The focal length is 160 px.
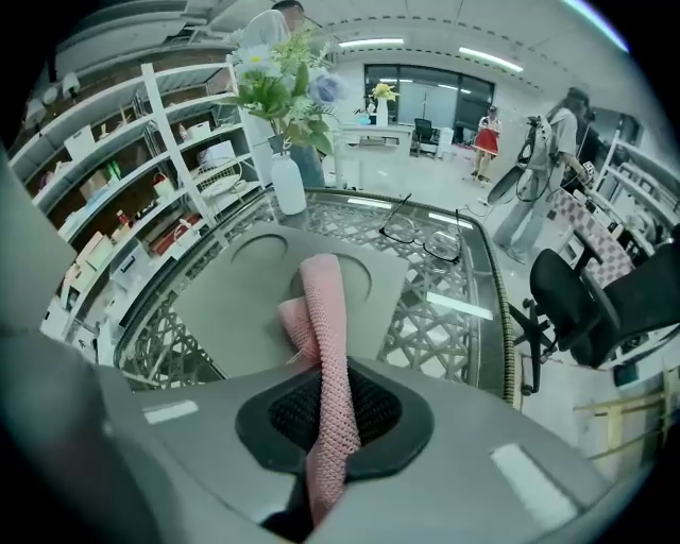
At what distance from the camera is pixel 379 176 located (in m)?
2.165

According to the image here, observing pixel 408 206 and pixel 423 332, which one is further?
pixel 408 206

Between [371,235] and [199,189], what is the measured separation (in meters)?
2.308

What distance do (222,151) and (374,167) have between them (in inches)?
82.48

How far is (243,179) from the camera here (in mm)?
2039

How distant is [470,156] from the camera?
2751mm

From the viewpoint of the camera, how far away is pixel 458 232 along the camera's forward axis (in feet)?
0.930

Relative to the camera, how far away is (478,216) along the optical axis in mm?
1471

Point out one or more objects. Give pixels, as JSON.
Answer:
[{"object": "flat box", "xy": [230, 308]}, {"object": "pink cloth", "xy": [325, 308]}, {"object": "vase", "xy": [285, 184]}]

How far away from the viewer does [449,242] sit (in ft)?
0.880

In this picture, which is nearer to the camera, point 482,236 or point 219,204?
point 482,236

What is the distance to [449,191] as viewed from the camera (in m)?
1.880

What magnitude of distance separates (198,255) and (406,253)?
0.441 m

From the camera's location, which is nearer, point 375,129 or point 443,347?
point 443,347

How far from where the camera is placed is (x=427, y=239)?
0.276m

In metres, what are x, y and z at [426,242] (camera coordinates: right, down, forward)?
(0.158, -0.060, 0.271)

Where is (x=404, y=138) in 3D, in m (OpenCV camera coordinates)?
(0.420, -0.897, 0.825)

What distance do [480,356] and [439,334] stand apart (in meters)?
0.067
